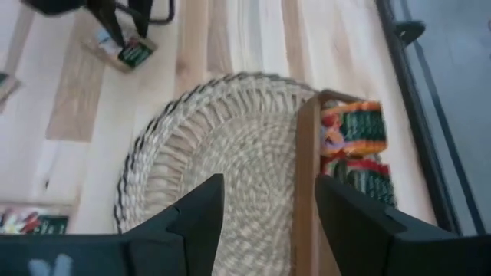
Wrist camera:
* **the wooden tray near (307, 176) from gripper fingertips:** 7.9 in
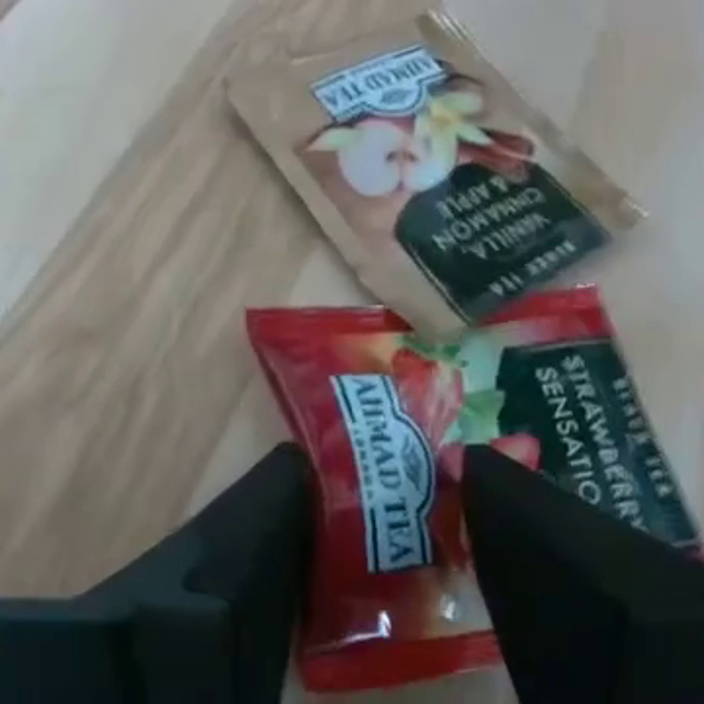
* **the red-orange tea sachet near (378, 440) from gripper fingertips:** 0.4 in
